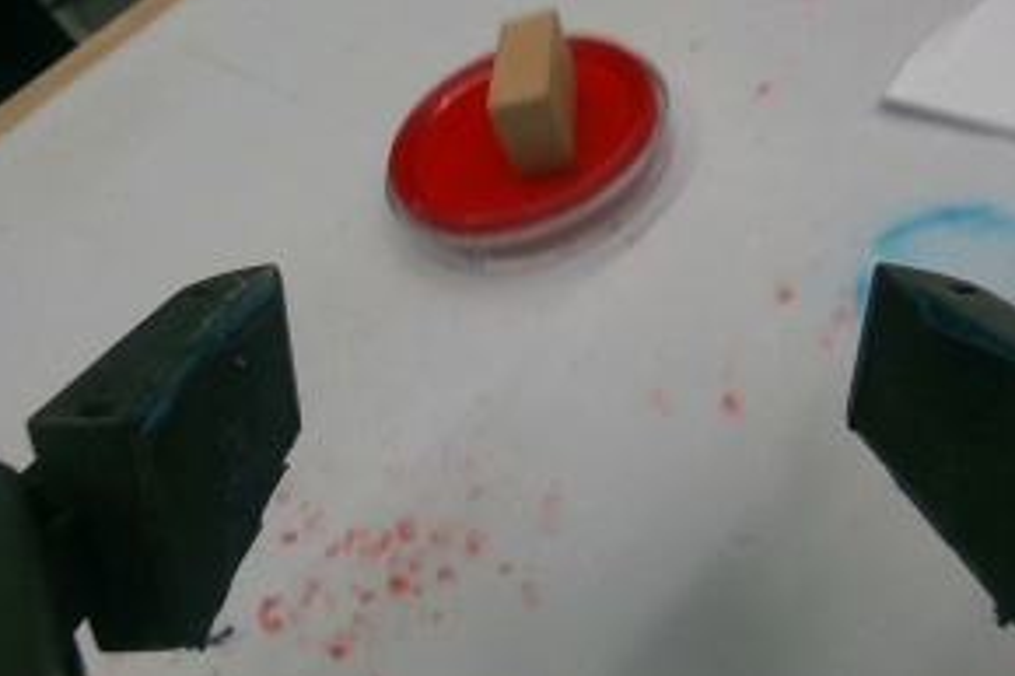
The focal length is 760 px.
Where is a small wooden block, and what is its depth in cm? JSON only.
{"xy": [533, 85], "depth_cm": 17.3}
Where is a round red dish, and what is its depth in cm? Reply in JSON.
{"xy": [460, 194], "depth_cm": 19.8}
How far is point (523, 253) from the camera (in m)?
0.191
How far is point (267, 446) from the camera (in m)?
0.097
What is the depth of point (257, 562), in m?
0.168
